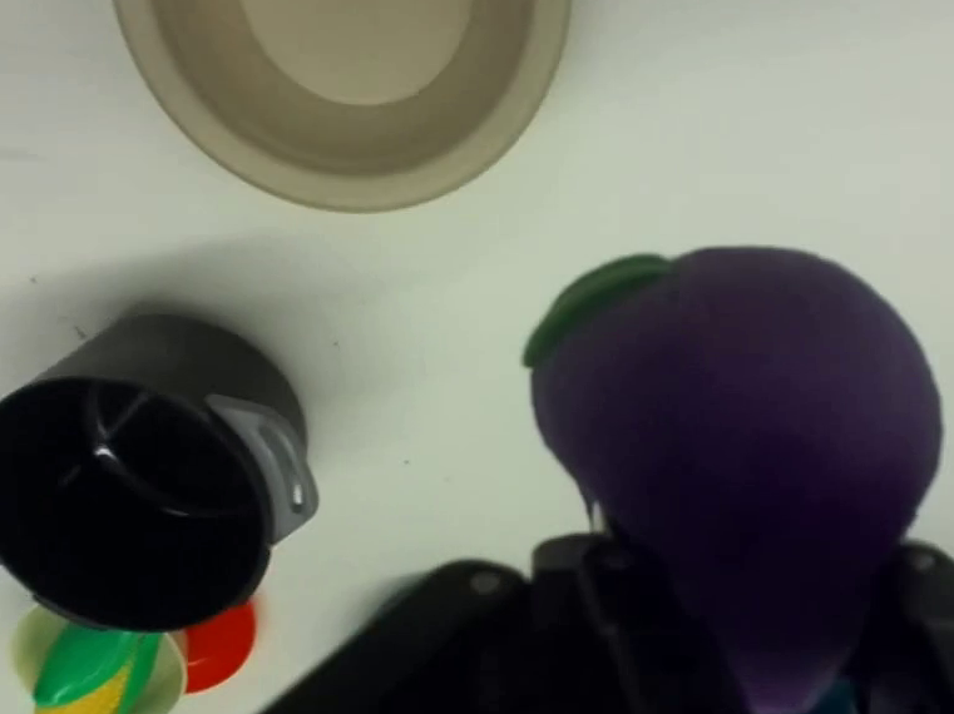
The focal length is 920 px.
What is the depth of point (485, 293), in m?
0.401
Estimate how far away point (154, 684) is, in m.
0.437
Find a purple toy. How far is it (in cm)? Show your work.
Pixel: (739, 408)
Endpoints: (635, 540), (906, 328)
Size in pixels = sqrt((906 - 635)^2 + (540 - 328)^2) = 344 px
Physical size ≈ 5.4 cm
Distance from the camera = focal length * physical size / size in pixels = 920 * 5.4 / 344 = 14.4 cm
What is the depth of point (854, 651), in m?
0.135
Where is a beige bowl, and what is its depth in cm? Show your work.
Pixel: (349, 68)
Endpoints: (147, 82), (549, 82)
Size in pixels = 549 - 147 = 402 px
Physical size ≈ 14.3 cm
Distance from the camera = focal length * physical size / size in pixels = 920 * 14.3 / 402 = 32.7 cm
